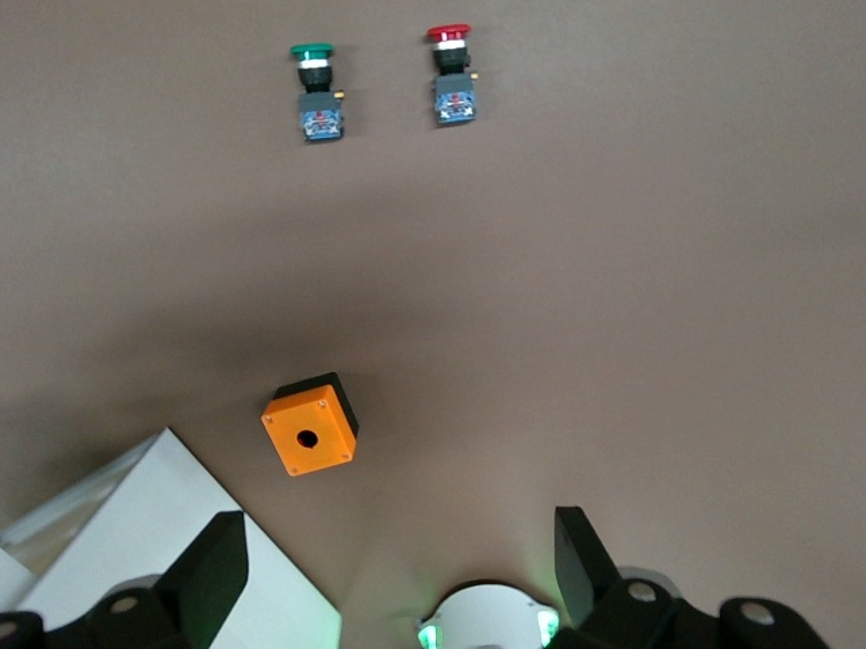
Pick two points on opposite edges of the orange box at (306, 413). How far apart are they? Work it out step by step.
True size ≈ 9.5 cm
Edge pixels: (297, 383), (324, 466)
Size in the image = √((324 - 297)² + (466 - 383)²) = 87 px
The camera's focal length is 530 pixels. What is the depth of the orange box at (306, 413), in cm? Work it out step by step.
Distance from the camera = focal length × true size / size in the image = 530 × 9.5 / 87 = 57.9 cm
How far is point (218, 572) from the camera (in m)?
0.130
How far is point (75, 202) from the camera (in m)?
0.511
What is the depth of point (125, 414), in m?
0.599
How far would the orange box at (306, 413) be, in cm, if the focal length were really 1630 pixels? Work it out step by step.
Distance from the camera = focal length × true size / size in the image = 1630 × 9.5 / 87 = 178.0 cm
